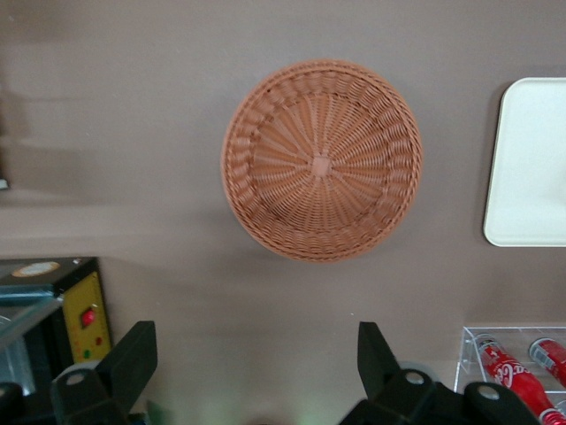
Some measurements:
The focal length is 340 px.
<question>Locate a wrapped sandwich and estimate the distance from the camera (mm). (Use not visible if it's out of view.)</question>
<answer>not visible</answer>
